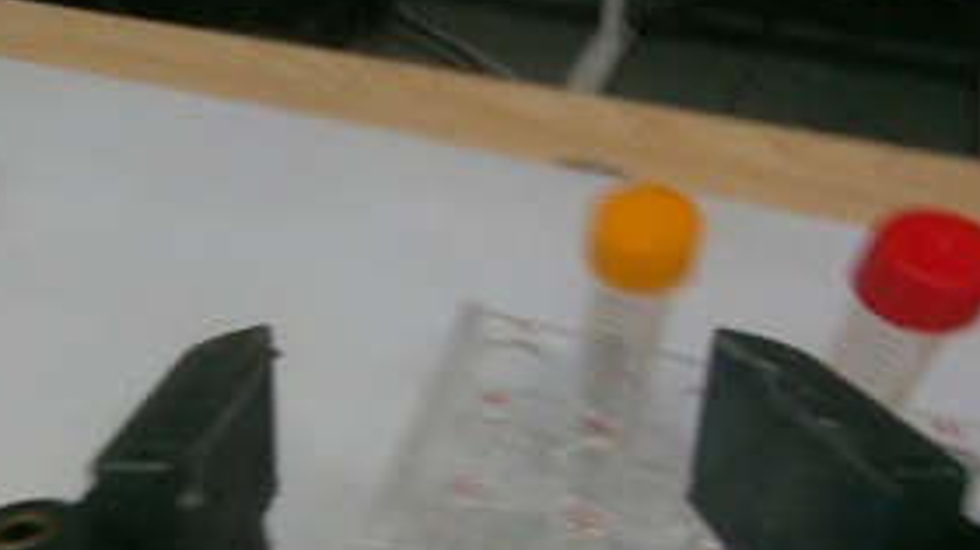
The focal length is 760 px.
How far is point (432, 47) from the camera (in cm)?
167.9
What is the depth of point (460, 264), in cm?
31.2
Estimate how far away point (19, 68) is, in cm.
43.5
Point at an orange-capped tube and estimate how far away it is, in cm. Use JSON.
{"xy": [645, 218], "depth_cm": 14.1}
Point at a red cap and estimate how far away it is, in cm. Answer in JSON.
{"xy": [929, 267], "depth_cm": 12.2}
